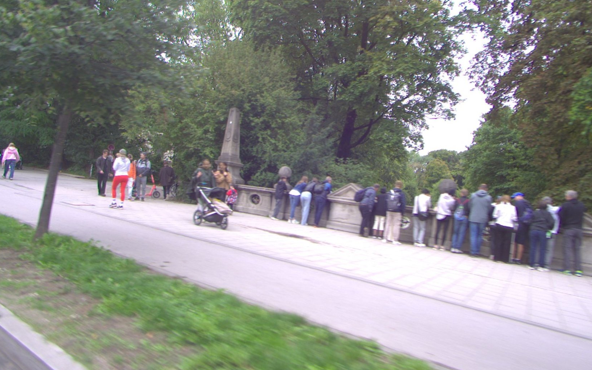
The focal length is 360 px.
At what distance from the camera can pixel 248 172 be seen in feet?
52.5

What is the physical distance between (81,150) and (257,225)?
21821 millimetres

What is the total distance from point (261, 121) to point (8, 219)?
9.14 meters

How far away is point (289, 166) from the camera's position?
15.0 meters

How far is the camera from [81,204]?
37.0 feet

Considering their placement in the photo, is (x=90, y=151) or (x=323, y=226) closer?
(x=323, y=226)

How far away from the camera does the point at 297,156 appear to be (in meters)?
14.7

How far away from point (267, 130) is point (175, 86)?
34.1 feet

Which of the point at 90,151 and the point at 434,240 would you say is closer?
the point at 434,240

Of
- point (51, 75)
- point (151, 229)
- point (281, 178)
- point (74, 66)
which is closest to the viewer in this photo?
point (51, 75)

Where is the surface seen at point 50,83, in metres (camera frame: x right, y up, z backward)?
(-3.31, 1.32, -5.04)

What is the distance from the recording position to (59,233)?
6510 millimetres

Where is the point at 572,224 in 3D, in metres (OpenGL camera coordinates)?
(6.36, -0.86, -7.82)

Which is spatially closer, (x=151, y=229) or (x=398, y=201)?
(x=151, y=229)

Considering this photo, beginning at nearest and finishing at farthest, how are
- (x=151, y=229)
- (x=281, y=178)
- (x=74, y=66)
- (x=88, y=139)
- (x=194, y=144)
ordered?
1. (x=74, y=66)
2. (x=151, y=229)
3. (x=281, y=178)
4. (x=194, y=144)
5. (x=88, y=139)

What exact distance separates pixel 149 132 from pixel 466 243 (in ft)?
42.9

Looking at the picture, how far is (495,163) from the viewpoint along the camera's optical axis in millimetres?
42387

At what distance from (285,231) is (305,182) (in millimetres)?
2859

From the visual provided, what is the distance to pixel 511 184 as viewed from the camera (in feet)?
128

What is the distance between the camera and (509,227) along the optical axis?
8.42m

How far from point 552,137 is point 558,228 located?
8.86 m

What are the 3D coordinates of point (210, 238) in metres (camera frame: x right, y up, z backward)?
(-1.76, -1.05, -7.40)

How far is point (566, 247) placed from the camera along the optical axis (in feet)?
25.8
